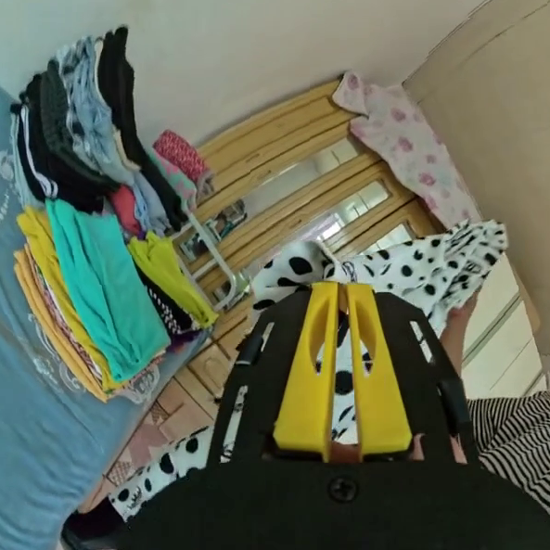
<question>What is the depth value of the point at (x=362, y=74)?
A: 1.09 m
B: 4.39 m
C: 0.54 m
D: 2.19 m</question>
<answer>D</answer>
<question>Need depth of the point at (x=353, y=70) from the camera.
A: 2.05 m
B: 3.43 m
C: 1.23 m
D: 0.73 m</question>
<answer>A</answer>
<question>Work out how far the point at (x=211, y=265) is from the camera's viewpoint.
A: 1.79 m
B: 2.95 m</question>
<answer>A</answer>
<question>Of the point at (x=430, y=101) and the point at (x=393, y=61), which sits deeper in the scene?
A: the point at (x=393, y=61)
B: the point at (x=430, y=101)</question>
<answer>B</answer>
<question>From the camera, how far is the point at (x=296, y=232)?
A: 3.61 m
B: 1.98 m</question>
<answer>B</answer>
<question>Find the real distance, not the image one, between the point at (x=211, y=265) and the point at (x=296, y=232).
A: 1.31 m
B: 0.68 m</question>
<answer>B</answer>
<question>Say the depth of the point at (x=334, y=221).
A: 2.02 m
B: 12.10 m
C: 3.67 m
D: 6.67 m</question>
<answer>A</answer>
